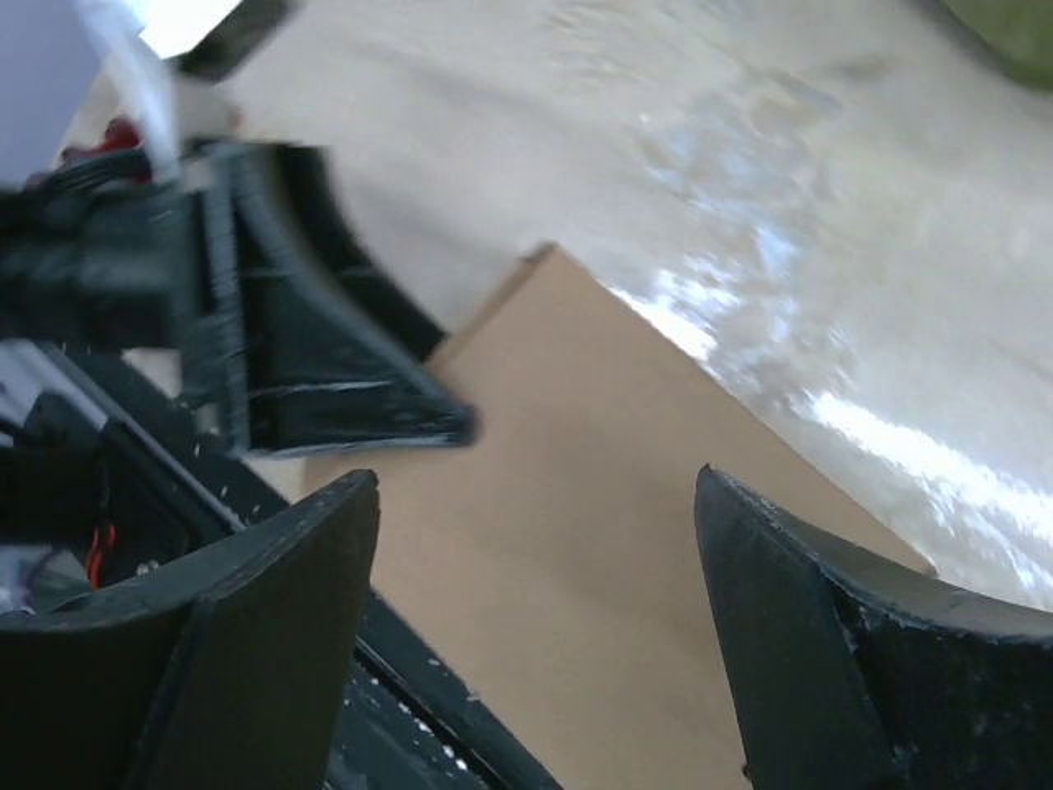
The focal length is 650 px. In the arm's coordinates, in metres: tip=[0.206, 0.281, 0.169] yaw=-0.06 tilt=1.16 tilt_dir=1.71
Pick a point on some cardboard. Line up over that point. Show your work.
Cardboard: pixel (609, 560)
Spot straight below the gripper: (636, 511)
Gap right in the image ~ -0.010 m
Gap up in the image ~ -0.017 m
Image right, in the arm's axes = (cos(yaw), sin(yaw)) = (cos(-0.06), sin(-0.06)) = (0.998, -0.060)
Image up, in the arm's axes = (-sin(yaw), cos(yaw)) = (0.060, 0.998)
Move = gap right * image right + gap up * image up = -0.010 * (0.998, -0.060) + (-0.017) * (0.060, 0.998) = (-0.011, -0.016) m
Goal = tip + move = (0.206, 0.281) + (-0.011, -0.016) = (0.195, 0.265) m
Distance to move = sqrt((-0.011)**2 + (-0.016)**2) = 0.019 m
Lined up before moving (within 0.02 m)? 0.019 < 0.02, so yes
